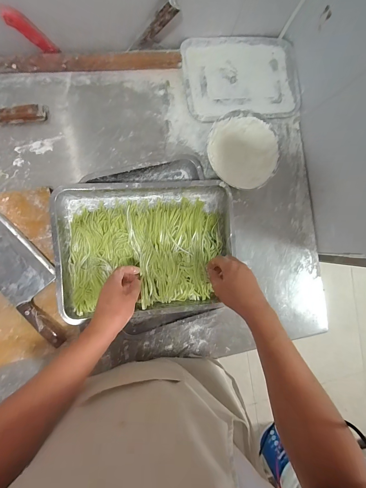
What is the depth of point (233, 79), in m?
0.625
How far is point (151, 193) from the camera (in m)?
0.517
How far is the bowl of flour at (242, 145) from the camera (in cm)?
60.6
